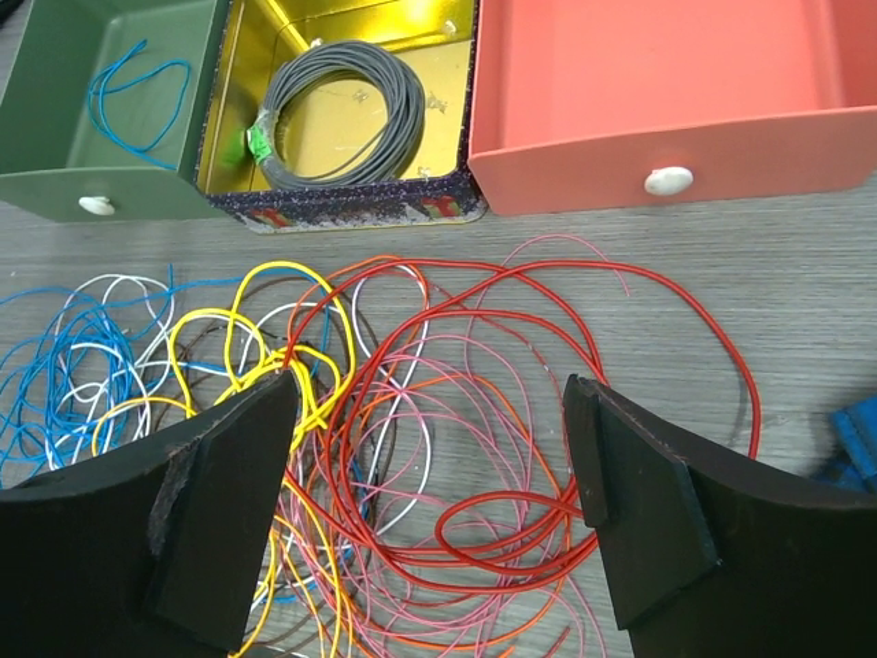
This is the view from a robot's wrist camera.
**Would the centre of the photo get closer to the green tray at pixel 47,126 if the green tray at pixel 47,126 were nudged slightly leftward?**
No.

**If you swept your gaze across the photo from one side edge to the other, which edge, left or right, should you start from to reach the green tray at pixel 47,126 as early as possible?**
Left.

